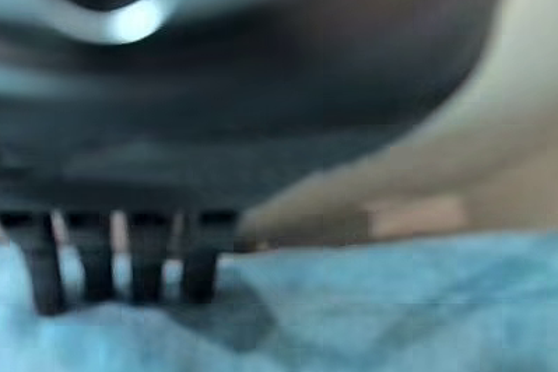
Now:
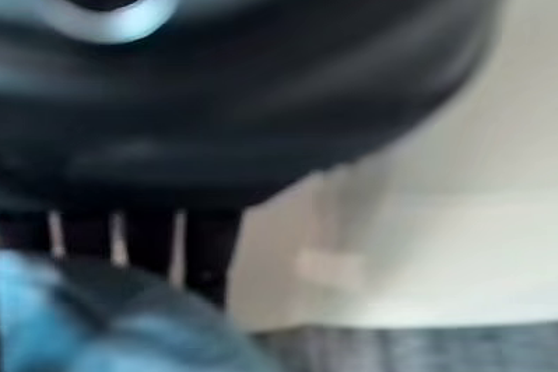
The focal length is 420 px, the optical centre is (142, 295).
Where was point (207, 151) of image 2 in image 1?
on the gripper
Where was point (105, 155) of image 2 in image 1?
on the gripper
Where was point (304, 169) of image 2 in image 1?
on the gripper
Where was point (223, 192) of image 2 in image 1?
on the gripper
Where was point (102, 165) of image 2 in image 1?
on the gripper
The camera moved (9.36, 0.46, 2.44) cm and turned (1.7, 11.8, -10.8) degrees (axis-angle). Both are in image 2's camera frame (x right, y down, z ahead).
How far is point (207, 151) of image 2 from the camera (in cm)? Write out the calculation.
Same point in image 1: it moves with the camera, so can't triangulate
Depth ≈ 6.0 cm
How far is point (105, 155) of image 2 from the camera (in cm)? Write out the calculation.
Same point in image 1: it moves with the camera, so can't triangulate
Depth ≈ 6.1 cm
